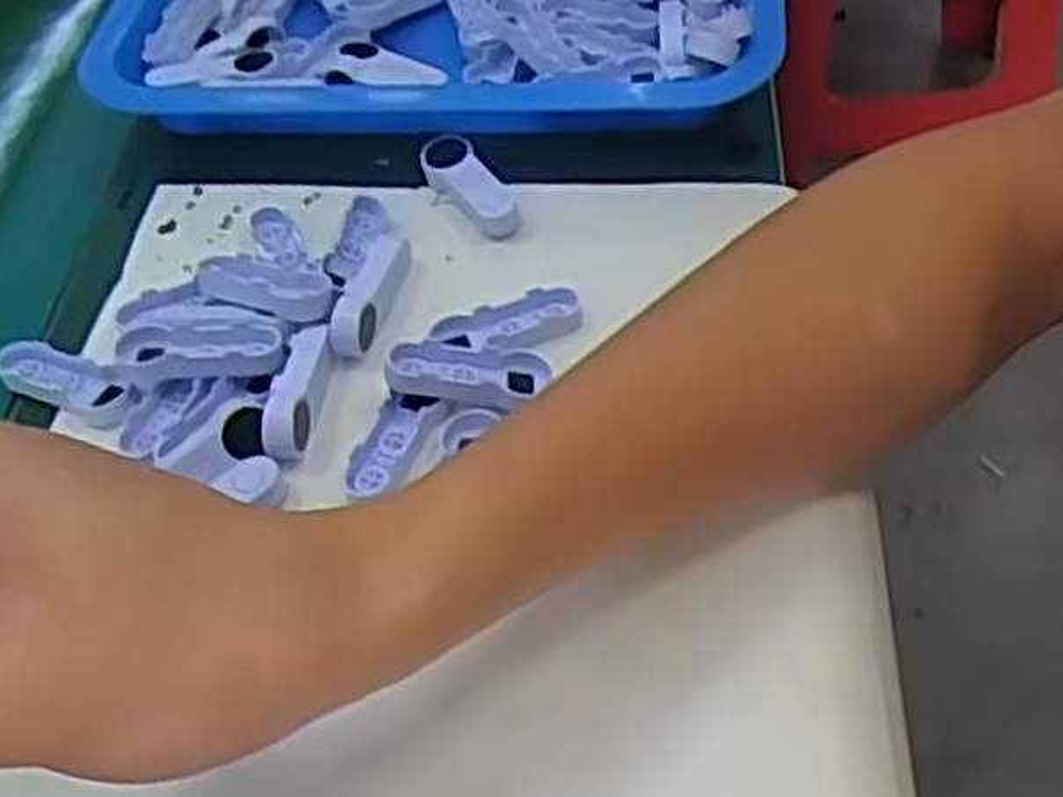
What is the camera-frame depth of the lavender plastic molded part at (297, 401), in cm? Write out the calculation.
Edge pixels: (318, 324), (275, 459)
Real span across the view ≈ 4.3 cm
Span in the image = √((318 - 275)² + (459 - 324)²) = 142 px
Focal length ≈ 1260 px
Depth = focal length · real span / span in the image = 1260 · 4.3 / 142 = 38.2 cm
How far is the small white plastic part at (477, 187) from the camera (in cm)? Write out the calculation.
Edge pixels: (429, 140), (511, 237)
Real span across the view ≈ 4.5 cm
Span in the image = √((511 - 429)² + (237 - 140)²) = 127 px
Depth = focal length · real span / span in the image = 1260 · 4.5 / 127 = 44.6 cm
